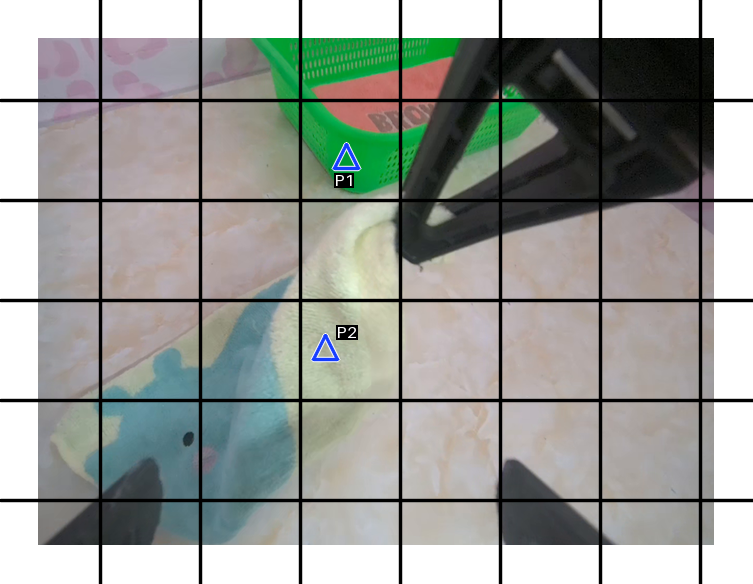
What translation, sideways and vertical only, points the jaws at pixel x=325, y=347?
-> 1mm to the right / 5mm up.
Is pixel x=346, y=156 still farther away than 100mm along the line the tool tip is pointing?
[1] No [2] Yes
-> [2]
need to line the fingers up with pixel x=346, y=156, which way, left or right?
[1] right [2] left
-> [1]
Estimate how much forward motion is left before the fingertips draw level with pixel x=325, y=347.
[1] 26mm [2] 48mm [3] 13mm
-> [2]
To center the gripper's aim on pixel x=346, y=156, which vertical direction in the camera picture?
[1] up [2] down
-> [1]
